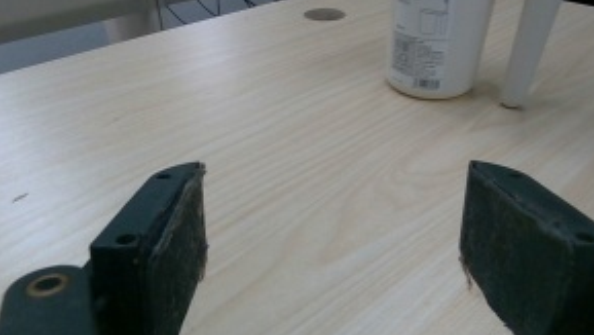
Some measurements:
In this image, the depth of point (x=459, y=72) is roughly 12.6 in.
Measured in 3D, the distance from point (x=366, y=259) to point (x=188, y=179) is 5.4 in.
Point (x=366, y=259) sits 8.3 in from the camera.
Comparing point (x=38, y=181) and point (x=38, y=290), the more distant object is point (x=38, y=181).
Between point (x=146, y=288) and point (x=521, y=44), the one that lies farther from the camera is point (x=521, y=44).
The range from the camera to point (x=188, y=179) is 3.6 in.
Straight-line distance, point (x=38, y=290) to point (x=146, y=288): 0.6 in.
